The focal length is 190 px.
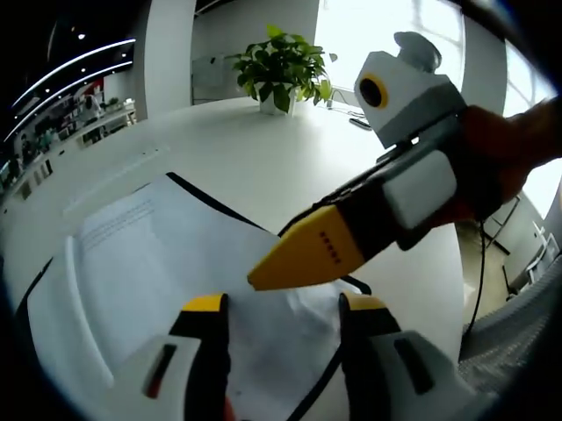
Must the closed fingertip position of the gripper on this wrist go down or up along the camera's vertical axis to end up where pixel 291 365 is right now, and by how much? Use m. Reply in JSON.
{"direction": "down", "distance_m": 0.035}

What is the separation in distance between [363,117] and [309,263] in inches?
43.44

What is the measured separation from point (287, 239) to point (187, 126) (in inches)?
22.62

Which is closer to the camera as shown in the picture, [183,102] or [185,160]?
[185,160]

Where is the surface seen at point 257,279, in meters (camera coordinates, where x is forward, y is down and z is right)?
(0.078, 0.030, -0.011)

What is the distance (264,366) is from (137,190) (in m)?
0.275

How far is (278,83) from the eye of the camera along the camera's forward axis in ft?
1.620

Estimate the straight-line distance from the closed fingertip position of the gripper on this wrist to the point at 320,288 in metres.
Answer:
0.026

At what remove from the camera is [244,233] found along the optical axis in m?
0.166

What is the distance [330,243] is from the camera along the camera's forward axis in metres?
0.067

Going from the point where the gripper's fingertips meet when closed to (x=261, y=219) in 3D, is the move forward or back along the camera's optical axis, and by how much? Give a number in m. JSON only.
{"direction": "forward", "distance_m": 0.081}

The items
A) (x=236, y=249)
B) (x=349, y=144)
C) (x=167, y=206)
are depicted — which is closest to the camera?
(x=236, y=249)

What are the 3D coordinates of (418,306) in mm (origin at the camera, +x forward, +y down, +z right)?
(122, 90, 127)

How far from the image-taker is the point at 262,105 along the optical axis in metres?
0.597

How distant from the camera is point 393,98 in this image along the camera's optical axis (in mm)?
87

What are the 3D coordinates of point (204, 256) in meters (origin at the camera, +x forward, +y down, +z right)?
(0.143, 0.039, -0.067)

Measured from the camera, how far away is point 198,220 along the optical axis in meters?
0.177

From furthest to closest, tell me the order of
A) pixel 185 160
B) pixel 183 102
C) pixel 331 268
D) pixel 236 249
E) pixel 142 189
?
pixel 183 102 > pixel 185 160 > pixel 142 189 > pixel 236 249 > pixel 331 268

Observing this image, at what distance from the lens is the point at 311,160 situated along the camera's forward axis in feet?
1.065

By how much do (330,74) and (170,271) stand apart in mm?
2402

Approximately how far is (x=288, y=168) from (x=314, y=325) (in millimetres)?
236

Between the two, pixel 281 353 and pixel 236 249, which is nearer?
pixel 281 353

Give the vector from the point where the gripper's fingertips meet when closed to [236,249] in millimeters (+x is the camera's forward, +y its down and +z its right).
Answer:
(36, -26, -43)

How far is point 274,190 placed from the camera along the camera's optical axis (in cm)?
24.0

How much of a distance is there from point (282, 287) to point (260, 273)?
11 millimetres

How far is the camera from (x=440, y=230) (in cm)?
20.7

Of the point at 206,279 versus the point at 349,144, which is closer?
the point at 206,279
